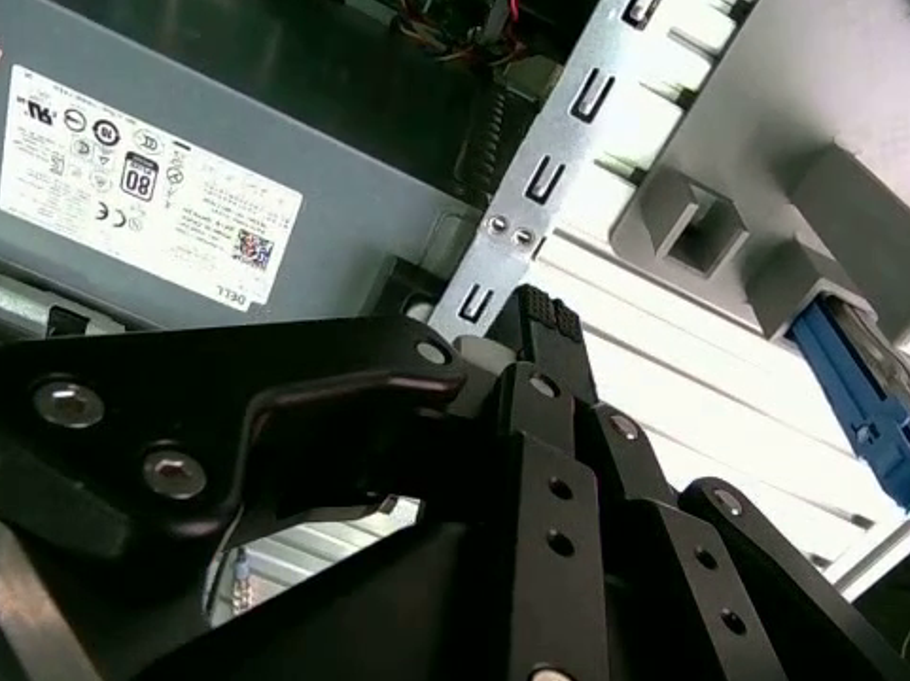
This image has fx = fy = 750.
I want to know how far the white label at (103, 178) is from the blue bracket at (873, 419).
26 cm.
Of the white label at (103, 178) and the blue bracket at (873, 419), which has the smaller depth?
The white label.
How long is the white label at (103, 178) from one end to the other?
8 cm.
